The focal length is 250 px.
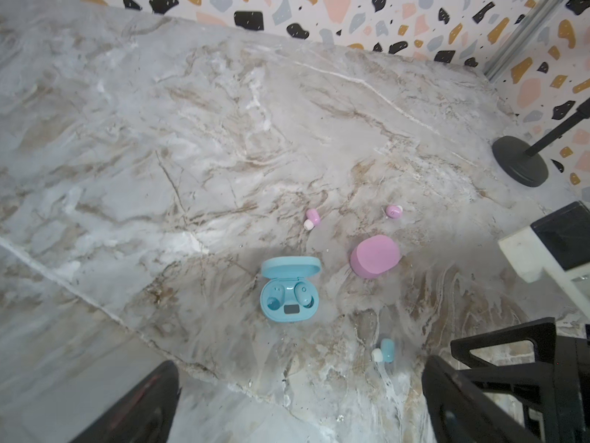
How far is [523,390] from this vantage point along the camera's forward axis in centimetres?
13.2

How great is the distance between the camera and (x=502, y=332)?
0.20 metres

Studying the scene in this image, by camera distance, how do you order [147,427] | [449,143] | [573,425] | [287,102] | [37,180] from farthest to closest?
[449,143]
[287,102]
[37,180]
[573,425]
[147,427]

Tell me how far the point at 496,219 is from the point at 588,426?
346 mm

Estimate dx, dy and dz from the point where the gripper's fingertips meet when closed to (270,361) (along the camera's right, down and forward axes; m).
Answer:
(-0.024, 0.069, 0.137)

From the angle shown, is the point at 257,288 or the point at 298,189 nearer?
the point at 257,288

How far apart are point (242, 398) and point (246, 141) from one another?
286 mm

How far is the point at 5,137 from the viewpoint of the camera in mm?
274

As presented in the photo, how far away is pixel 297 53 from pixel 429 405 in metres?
0.55

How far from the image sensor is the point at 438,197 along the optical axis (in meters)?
0.40

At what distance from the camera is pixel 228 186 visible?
0.31 metres

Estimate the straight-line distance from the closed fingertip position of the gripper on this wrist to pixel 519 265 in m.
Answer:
0.16

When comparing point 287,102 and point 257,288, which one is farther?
point 287,102

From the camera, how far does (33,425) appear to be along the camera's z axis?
6.88 inches

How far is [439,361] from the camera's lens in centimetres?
8.6

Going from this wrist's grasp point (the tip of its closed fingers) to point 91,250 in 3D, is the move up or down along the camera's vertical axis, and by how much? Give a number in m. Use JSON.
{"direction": "up", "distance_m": 0.029}

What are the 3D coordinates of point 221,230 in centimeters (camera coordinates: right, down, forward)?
(-8.2, 1.0, 28.1)

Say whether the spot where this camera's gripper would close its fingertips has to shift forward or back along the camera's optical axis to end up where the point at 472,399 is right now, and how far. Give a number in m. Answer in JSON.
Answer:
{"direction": "back", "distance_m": 0.025}

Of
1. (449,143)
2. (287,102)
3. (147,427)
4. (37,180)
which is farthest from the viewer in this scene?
(449,143)

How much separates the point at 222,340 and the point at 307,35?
1.887 ft

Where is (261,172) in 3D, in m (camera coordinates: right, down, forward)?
(-0.045, -0.059, 0.333)

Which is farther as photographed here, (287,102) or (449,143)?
(449,143)

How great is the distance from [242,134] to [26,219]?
24.2 cm

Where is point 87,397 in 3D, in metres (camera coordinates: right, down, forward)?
(-0.161, 0.127, 0.189)

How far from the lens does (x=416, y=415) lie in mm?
235

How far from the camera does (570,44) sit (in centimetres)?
56.4

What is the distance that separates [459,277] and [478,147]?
30.2 cm
